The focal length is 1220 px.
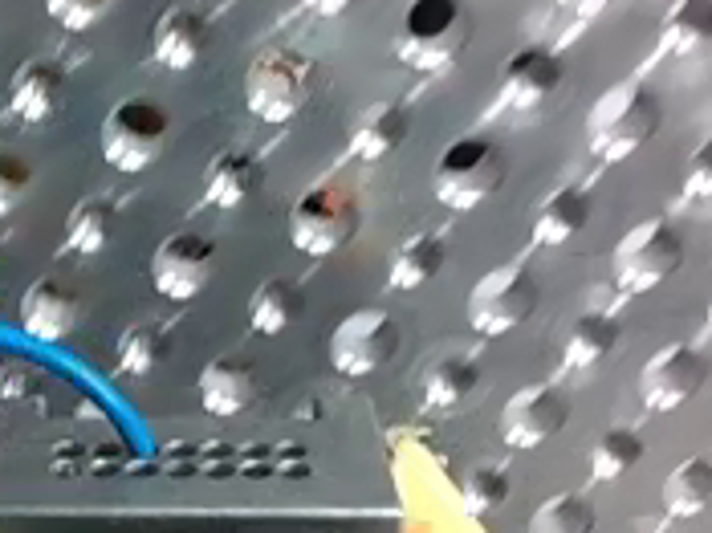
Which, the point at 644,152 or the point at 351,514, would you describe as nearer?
the point at 351,514

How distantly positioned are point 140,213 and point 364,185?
0.031 m

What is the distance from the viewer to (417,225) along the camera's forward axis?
172mm

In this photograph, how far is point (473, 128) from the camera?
167 millimetres

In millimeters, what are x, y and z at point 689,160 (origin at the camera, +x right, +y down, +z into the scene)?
(44, -14, 173)

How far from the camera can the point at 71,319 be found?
0.560ft

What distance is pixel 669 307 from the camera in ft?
0.597

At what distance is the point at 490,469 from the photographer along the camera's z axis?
0.190 meters

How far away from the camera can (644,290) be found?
0.180 meters

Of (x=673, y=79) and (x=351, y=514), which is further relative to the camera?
(x=673, y=79)

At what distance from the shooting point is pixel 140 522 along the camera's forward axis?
4.28 inches

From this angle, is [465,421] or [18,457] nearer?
[18,457]

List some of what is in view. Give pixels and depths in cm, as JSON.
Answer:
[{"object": "connector", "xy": [181, 506], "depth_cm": 11.0}]

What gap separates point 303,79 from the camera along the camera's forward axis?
0.161 m

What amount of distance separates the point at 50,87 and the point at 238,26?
0.026m

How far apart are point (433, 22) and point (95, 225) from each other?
0.170 ft

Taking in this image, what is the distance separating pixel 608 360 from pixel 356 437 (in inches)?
2.86

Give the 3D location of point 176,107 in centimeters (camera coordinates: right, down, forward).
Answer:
(-2.3, -2.1, 16.0)
